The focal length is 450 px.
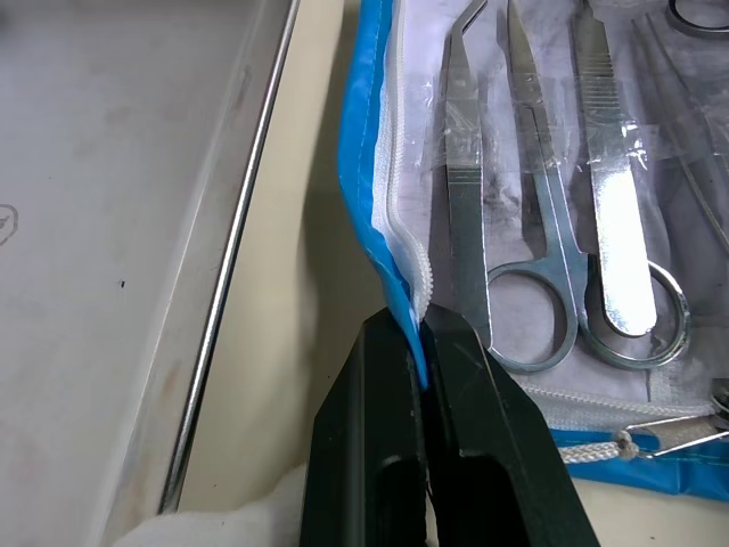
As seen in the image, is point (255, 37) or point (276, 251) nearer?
point (276, 251)

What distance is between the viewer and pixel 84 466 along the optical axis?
0.110 meters

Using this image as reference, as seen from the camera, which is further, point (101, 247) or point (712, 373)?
point (101, 247)

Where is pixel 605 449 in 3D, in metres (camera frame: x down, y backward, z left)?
(0.034, -0.087, -0.047)

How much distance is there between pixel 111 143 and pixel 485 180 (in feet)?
0.446

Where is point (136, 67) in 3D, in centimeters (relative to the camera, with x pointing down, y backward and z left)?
(-8.5, -18.1, 9.4)

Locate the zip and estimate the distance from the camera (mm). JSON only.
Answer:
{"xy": [402, 238], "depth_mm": 95}

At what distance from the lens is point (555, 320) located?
101 mm

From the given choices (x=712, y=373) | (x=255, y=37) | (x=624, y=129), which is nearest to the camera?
(x=712, y=373)

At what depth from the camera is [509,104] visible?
0.127 metres

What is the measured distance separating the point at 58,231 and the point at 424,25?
13.8 cm

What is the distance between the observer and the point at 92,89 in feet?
0.590

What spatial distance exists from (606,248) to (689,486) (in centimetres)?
5.1

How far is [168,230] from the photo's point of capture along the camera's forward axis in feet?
0.448

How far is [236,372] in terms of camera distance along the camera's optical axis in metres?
0.112

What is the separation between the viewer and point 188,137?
0.156 meters

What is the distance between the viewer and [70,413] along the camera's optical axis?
117mm

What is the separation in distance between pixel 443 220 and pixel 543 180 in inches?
1.12

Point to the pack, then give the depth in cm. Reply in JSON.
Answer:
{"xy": [368, 206], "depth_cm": 10.2}
